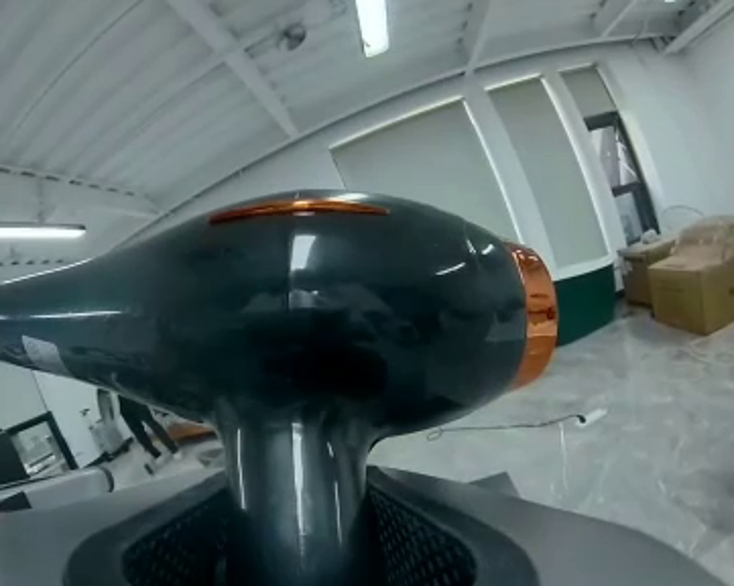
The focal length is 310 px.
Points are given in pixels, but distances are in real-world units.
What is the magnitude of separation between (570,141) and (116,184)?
473.7 cm

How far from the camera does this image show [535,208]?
297.7 centimetres

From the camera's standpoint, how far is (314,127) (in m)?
2.86

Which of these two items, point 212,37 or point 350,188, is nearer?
point 212,37

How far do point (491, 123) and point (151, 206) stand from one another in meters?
3.77

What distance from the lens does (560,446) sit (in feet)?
4.48

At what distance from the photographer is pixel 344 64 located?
236.0 centimetres

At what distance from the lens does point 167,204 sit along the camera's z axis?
3.04m

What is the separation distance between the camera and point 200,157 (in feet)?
9.05

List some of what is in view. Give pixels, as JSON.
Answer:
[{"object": "orange ring", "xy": [535, 306]}]

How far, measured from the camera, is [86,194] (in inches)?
81.03

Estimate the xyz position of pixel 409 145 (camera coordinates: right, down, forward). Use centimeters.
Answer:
(47.9, -154.9, 314.0)

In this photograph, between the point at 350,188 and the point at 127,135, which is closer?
the point at 127,135

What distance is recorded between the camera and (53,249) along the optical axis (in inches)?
107.48

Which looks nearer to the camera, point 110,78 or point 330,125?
point 110,78

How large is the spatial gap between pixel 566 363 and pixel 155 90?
11.696 ft

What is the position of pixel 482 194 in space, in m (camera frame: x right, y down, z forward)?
(1.214, -1.020, 3.132)

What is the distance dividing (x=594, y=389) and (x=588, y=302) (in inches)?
40.25
